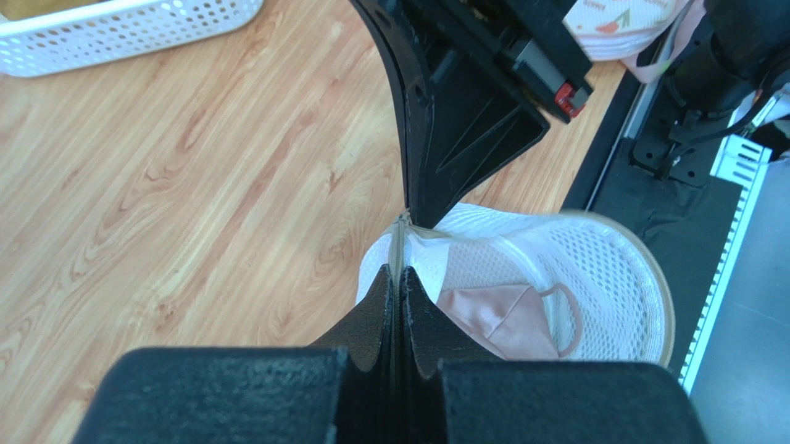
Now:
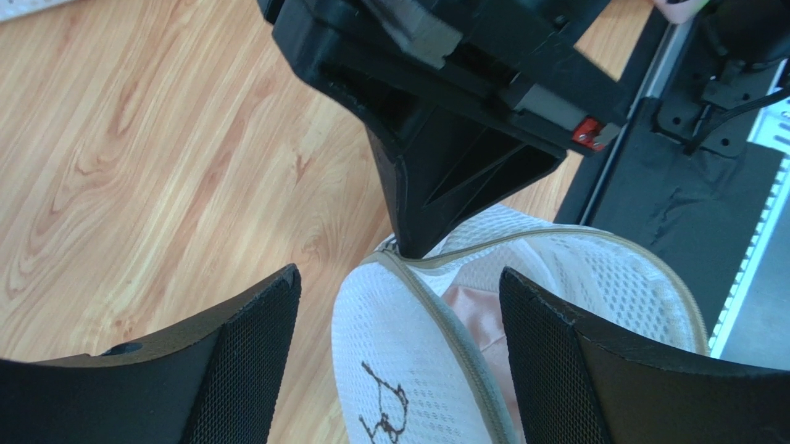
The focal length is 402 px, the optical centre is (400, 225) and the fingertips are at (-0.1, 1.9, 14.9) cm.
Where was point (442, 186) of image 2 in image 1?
[456, 151]
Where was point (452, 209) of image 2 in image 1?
[459, 178]
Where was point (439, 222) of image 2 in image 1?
[448, 191]
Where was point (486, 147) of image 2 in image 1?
[493, 113]
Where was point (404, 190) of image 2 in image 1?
[428, 140]
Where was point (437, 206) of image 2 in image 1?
[448, 174]
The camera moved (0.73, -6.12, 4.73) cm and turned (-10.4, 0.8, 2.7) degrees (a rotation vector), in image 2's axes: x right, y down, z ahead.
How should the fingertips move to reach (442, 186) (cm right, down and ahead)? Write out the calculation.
Match in image 1: (456, 151)
Lens distortion: small
With the camera's turn undone = (456, 151) rotated by (10.4, -0.8, -2.7) degrees = (448, 70)
Disparity in y = 70 − 186 = -116 px
Pixels from centre = 70 − 225 = -155 px
Depth = (focal length × move down − pixels from centre × move ahead) / disparity = (402 × (-6.12) − (-155) × 4.73) / (-116) = (-2460.24 − (-733.15)) / (-116) = -1727.09 / (-116) = 14.9 cm
Right of the camera = (x − centre x) × depth / focal length = (442 − 400) × 14.9 / 402 = 1.6 cm
Down from the camera = (y − centre y) × depth / focal length = (186 − 225) × 14.9 / 402 = -1.4 cm
From the fingertips = (right, down, depth) − fingertips = (1.6, -1.4, 14.9) − (-0.1, 1.9, 14.9) = (1.7, -3.3, 0.0) cm
Between the fingers? no
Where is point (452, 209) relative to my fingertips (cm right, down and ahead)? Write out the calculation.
Match in image 1: (459, 178)
Lens distortion: small
With the camera's turn undone = (459, 178) rotated by (10.4, -0.8, -2.7) degrees = (451, 99)
Disparity in y = 99 − 209 = -110 px
Pixels from centre = 99 − 225 = -126 px
Depth = (focal length × move down − pixels from centre × move ahead) / disparity = (402 × (-6.12) − (-126) × 4.73) / (-110) = (-2460.24 − (-595.98)) / (-110) = -1864.26 / (-110) = 16.9 cm
Right of the camera = (x − centre x) × depth / focal length = (452 − 400) × 16.9 / 402 = 2.2 cm
Down from the camera = (y − centre y) × depth / focal length = (209 − 225) × 16.9 / 402 = -0.7 cm
From the fingertips = (right, down, depth) − fingertips = (2.2, -0.7, 16.9) − (-0.1, 1.9, 14.9) = (2.3, -2.6, 2.0) cm
Between the fingers? no
